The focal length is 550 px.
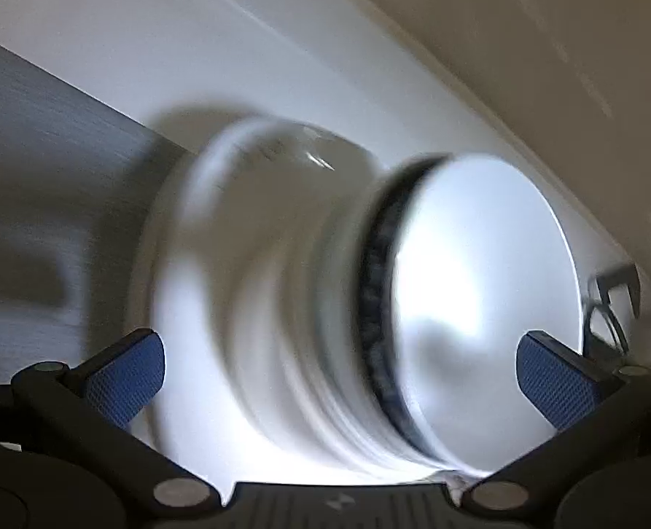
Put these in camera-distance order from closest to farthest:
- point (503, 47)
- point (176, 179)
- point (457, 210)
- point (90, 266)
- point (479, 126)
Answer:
point (457, 210) < point (90, 266) < point (176, 179) < point (503, 47) < point (479, 126)

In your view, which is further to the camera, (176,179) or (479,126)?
(479,126)

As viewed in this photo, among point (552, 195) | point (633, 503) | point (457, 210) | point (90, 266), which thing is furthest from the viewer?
point (552, 195)

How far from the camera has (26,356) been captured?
171mm

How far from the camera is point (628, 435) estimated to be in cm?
7.6

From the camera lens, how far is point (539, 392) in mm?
130

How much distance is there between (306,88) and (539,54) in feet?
0.567

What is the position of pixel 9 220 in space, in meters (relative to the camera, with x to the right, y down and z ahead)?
(-0.119, -0.014, 0.178)

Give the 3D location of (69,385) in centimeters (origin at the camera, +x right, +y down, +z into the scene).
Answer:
(-5.1, 2.6, 9.9)

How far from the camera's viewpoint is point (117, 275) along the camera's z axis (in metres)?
0.206

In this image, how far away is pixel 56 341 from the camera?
0.181 meters

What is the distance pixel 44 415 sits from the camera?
8.0cm

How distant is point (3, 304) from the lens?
0.556 feet

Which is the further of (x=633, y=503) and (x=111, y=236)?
(x=111, y=236)

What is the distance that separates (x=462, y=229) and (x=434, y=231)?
0.040 ft

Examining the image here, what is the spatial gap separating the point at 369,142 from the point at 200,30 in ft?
0.451

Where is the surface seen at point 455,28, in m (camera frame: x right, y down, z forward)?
(0.089, -0.160, 0.338)

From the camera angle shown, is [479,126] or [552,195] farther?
[552,195]

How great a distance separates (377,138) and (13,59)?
0.809ft

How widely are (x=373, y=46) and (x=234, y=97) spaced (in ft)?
0.379

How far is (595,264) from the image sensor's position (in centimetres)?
56.8

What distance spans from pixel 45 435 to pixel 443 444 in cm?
11.5

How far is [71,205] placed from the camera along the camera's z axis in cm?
19.8
